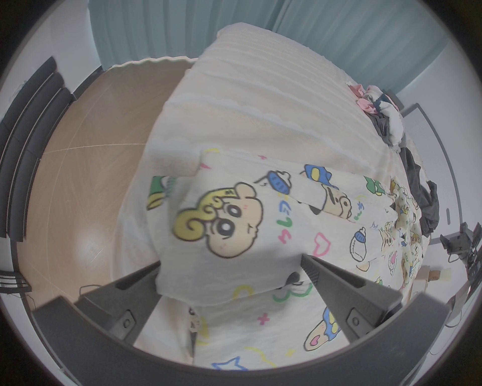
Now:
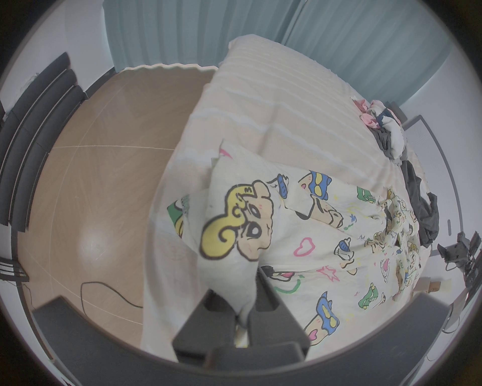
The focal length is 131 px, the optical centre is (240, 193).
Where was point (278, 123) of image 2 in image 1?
[267, 105]
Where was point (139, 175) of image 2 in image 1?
[129, 174]
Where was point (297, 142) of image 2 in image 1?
[289, 125]
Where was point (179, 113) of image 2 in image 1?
hidden
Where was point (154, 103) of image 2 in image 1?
[141, 98]
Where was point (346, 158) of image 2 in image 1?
[345, 144]
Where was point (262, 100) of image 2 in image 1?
[248, 82]
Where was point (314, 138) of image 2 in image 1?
[309, 121]
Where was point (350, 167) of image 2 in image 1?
[350, 154]
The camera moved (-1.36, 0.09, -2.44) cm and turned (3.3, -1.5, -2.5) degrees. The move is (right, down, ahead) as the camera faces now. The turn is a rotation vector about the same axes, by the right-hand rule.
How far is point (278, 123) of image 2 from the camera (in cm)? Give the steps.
Match in image 1: (267, 105)
Lens distortion: too large to triangulate
Estimated depth ≈ 18.3 cm
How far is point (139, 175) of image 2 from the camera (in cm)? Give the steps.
Match in image 1: (129, 174)
Lens distortion: too large to triangulate
Estimated depth ≈ 50.7 cm
